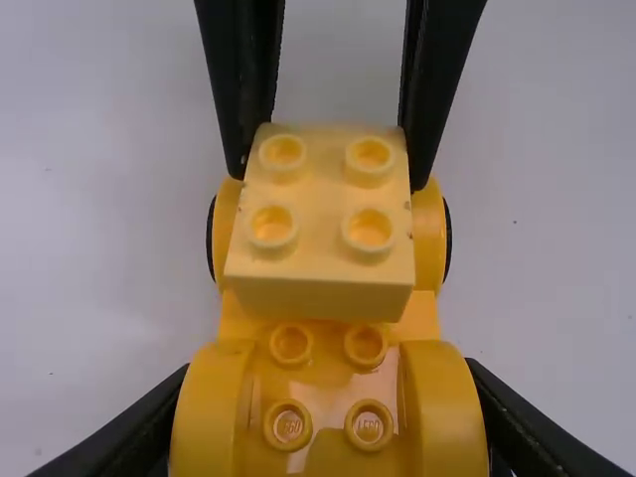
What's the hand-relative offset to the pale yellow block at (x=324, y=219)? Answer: left by 0.001 metres, then up by 0.045 metres, then back by 0.005 metres
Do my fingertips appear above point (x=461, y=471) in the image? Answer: yes
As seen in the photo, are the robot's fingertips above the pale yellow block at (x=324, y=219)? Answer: no
